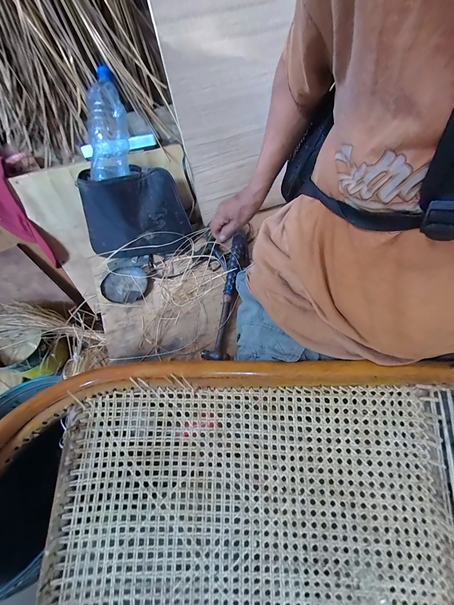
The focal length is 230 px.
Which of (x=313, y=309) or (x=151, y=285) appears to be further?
(x=151, y=285)

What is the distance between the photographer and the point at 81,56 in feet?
1.54

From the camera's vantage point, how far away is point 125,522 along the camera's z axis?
31.3 centimetres

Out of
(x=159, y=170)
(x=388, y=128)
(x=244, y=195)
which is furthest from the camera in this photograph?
(x=159, y=170)

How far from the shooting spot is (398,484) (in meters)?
0.32

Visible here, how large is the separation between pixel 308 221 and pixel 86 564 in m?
0.54

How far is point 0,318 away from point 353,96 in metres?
0.94

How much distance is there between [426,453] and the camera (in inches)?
12.55

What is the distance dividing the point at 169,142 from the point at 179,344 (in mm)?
498

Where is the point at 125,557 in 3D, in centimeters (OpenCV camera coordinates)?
(-13.4, 33.5, 30.6)

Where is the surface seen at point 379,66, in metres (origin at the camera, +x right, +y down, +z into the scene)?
(0.098, -0.151, 0.149)

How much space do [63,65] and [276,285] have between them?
0.62 meters

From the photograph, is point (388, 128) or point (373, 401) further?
point (373, 401)

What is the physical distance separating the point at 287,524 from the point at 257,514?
1.63 inches

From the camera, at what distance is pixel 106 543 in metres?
0.31

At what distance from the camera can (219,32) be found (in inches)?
17.54

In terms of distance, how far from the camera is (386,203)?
18.9 centimetres

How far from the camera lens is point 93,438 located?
33.6 centimetres

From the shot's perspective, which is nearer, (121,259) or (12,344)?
(121,259)

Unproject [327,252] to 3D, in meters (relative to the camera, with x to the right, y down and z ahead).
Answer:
(0.127, -0.063, 0.294)

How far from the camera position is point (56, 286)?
2.597ft

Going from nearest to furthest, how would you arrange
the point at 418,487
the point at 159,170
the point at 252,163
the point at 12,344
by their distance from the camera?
the point at 418,487
the point at 159,170
the point at 252,163
the point at 12,344

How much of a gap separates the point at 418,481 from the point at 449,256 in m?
0.31
